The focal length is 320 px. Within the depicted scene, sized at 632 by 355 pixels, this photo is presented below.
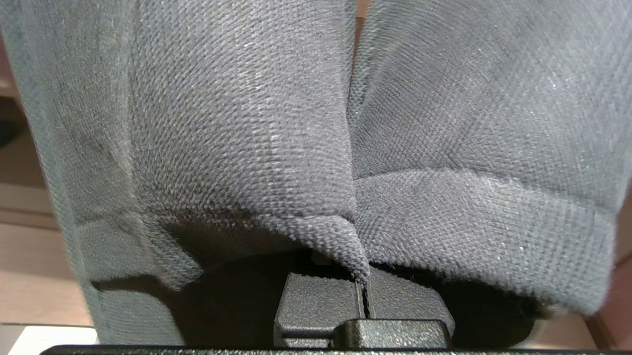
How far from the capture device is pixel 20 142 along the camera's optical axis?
0.952m

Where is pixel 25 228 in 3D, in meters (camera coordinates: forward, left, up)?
(0.831, 0.769, -0.133)

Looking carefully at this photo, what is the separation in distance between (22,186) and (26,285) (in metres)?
0.273

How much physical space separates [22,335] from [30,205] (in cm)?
31.2

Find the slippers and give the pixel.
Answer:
[296,148]

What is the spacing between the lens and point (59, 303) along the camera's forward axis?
702mm

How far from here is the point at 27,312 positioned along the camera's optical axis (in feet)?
2.244

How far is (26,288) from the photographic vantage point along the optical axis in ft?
2.362

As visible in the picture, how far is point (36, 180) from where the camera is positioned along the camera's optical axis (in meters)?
0.849

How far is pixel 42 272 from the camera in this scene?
751 mm

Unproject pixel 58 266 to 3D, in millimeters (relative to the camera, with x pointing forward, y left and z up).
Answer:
(763, 628, -213)

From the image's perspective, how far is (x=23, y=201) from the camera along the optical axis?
0.801 meters

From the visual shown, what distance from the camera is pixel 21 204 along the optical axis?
0.794 m
